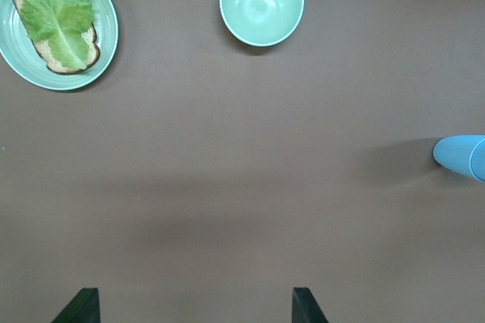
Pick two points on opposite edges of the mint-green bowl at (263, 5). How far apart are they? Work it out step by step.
Actual span ≈ 13.4 cm
Opposite edges: (220, 5), (303, 5)
Span in the image = 303 - 220 = 83 px
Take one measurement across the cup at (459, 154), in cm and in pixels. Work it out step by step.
Actual span ≈ 6.8 cm
Opposite edges: (459, 135), (459, 172)
Span in the image = 172 - 135 = 37 px
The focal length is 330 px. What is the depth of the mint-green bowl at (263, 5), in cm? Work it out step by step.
Depth = focal length * actual span / span in the image = 330 * 13.4 / 83 = 53.3 cm
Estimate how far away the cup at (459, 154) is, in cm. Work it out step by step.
Depth = focal length * actual span / span in the image = 330 * 6.8 / 37 = 60.6 cm
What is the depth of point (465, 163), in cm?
55.2
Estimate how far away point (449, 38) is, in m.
0.595
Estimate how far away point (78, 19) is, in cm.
52.7
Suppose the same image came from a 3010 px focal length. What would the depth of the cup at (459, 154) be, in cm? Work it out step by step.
Depth = focal length * actual span / span in the image = 3010 * 6.8 / 37 = 553.2 cm
